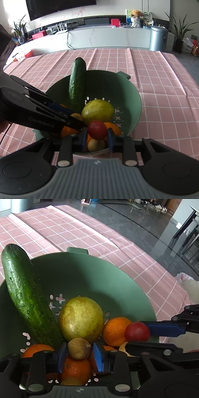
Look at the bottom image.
1. Give me the depth of the red tomato at pixel x=137, y=331. Tell me briefly.
Depth: 146 mm.
2. Give me the depth of the surface at x=75, y=326. Answer in a sentence.
Its depth is about 169 mm.
3. How far into the scene is the small brown fruit at pixel x=79, y=349, counting from the camera? Tell me briefly.
Maybe 147 mm.
4. At what distance from the camera does the large yellow-green fruit at pixel x=81, y=318 appear? Answer in a sentence.
The camera is 171 mm from the large yellow-green fruit at pixel x=81, y=318.
5. Pick the farther one: the green colander bowl at pixel x=89, y=276 or the cucumber at pixel x=25, y=294. Tell me briefly.
Farther: the green colander bowl
6. Estimate the camera's range to the surface at x=129, y=251. Answer in a sentence.
It's about 425 mm away.
